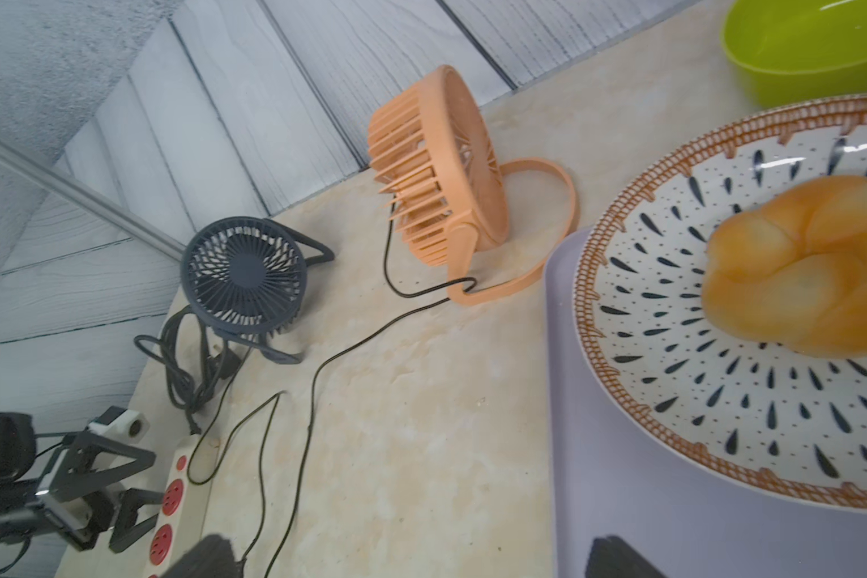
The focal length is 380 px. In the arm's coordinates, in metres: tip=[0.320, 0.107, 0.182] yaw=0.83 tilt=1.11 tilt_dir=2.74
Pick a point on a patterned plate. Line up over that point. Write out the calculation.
Patterned plate: pixel (827, 432)
Spot straight below the gripper: (579, 560)
Error right in the picture ≈ 0.122 m
Error up in the picture ≈ 0.047 m
Picture right, in the arm's axes = (cos(yaw), sin(yaw)) = (cos(0.83), sin(0.83)) = (0.675, 0.738)
Picture up, in the arm's axes = (-sin(yaw), cos(yaw)) = (-0.738, 0.675)
Move = error right × picture right + error up × picture up = 0.122 × (0.675, 0.738) + 0.047 × (-0.738, 0.675) = (0.048, 0.122) m
Goal = tip + move = (0.320, 0.107) + (0.048, 0.122) = (0.368, 0.229) m
Length of the move = √(0.048² + 0.122²) = 0.131 m
Lined up before moving (within 0.02 m)? 0.131 ≥ 0.02, so no
